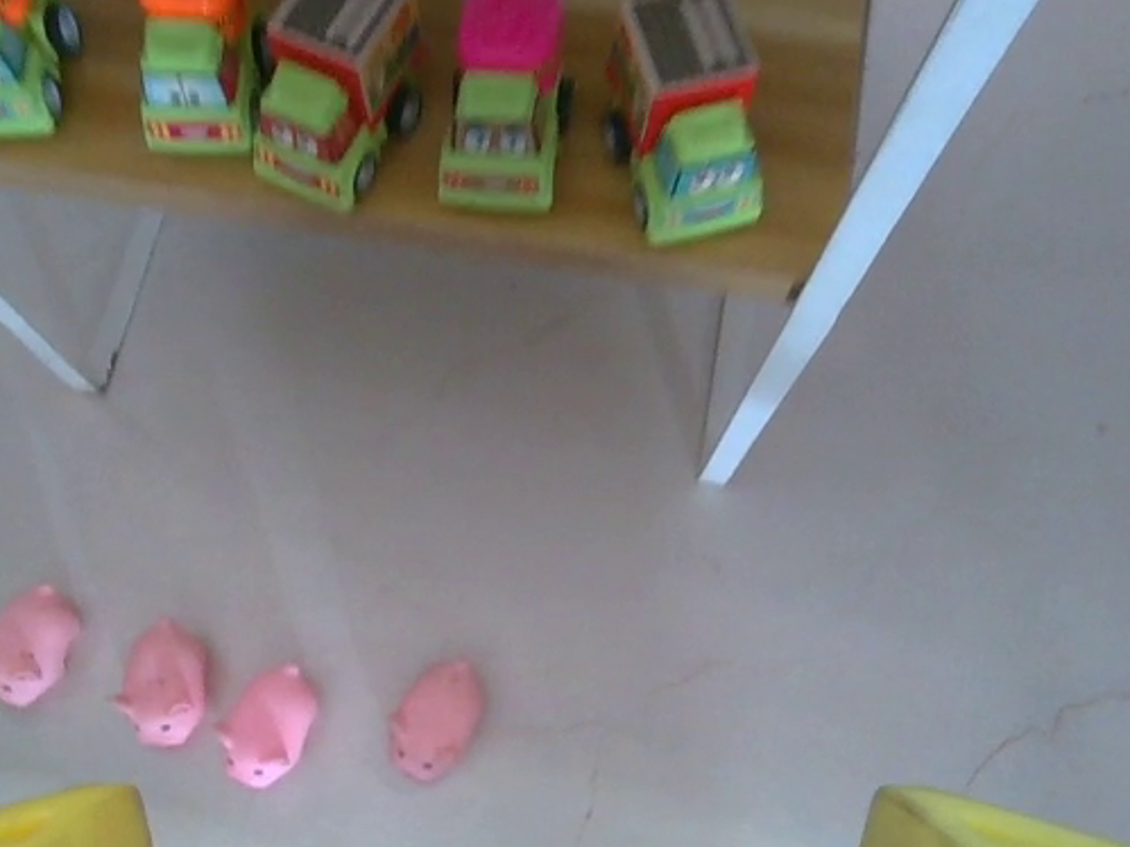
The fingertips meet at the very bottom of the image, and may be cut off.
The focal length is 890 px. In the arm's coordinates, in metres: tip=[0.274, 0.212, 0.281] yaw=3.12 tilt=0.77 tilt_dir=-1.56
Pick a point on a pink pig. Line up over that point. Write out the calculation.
Pink pig: at (23, 655)
Going straight down, the gripper lands at: (521, 799)
Error right in the image ≈ -0.196 m
Error up in the image ≈ 0.052 m
Image right, in the arm's axes = (cos(yaw), sin(yaw)) = (cos(3.12), sin(3.12)) = (-1.000, 0.022)
Image up, in the arm's axes = (-sin(yaw), cos(yaw)) = (-0.022, -1.000)
Move = error right × image right + error up × image up = -0.196 × (-1.000, 0.022) + 0.052 × (-0.022, -1.000) = (0.195, -0.056) m
Goal = tip + move = (0.274, 0.212) + (0.195, -0.056) = (0.469, 0.156) m
Distance to move = √(0.195² + (-0.056)²) = 0.203 m
Lined up before moving (within 0.02 m)? 0.203 ≥ 0.02, so no
